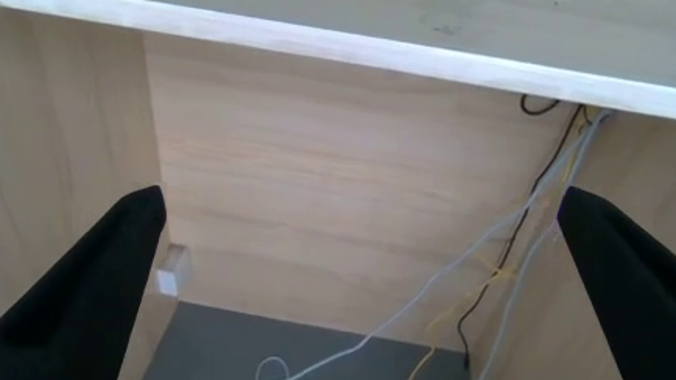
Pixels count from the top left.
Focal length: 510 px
Q1. Distance of pixel (237, 352) from the lens? Tell me briefly.
A1. The range from the camera to pixel (237, 352) is 46.1 inches.

Q2. Distance of pixel (675, 164) from the lens? Tell me briefly.
A2. The range from the camera to pixel (675, 164) is 24.5 inches.

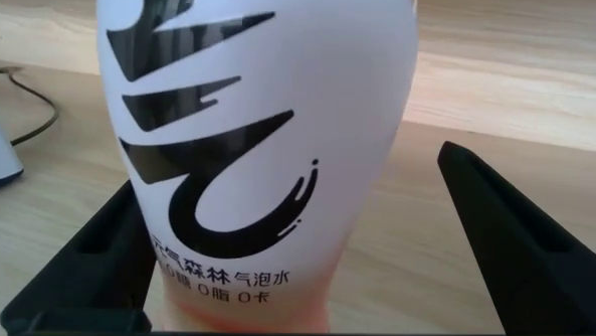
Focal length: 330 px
Q3. Distance of pixel (126, 266) from the lens? Tell me briefly.
A3. The range from the camera to pixel (126, 266) is 3.0 inches.

Q4. Distance of pixel (78, 249) from the lens? Tell me briefly.
A4. The range from the camera to pixel (78, 249) is 2.9 inches.

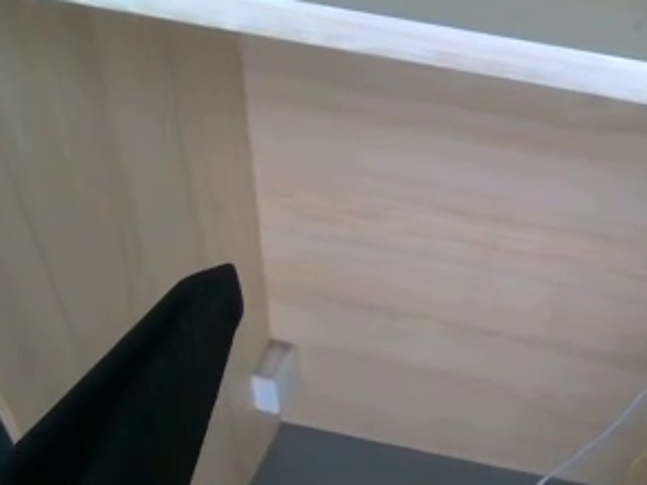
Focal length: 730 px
Q5. Distance of pixel (346, 282) from the lens? Tell me briefly.
A5. The range from the camera to pixel (346, 282) is 40.8 inches.

Q6. Distance of pixel (29, 38) from the lens? Tell me briefly.
A6. The range from the camera to pixel (29, 38) is 21.8 inches.

